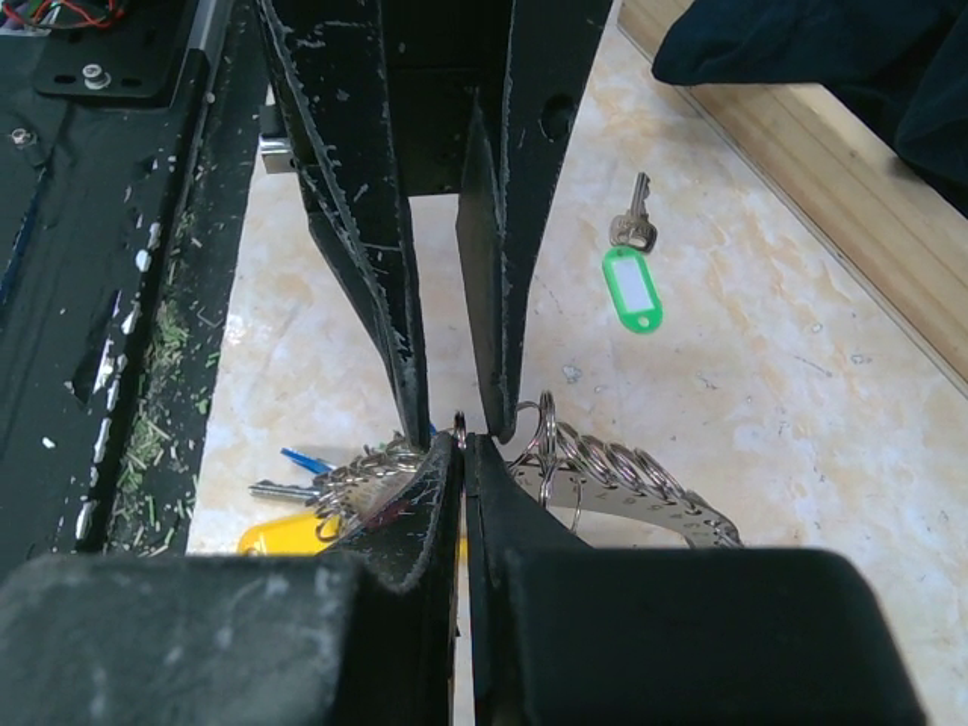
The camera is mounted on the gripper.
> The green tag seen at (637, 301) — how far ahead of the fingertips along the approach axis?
The green tag seen at (637, 301) is 13.4 cm ahead.
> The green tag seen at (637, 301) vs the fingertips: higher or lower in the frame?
In the frame, the green tag seen at (637, 301) appears higher than the fingertips.
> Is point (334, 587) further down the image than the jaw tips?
Yes.
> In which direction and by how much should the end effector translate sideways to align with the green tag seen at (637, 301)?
It comes to 8.1 cm right.
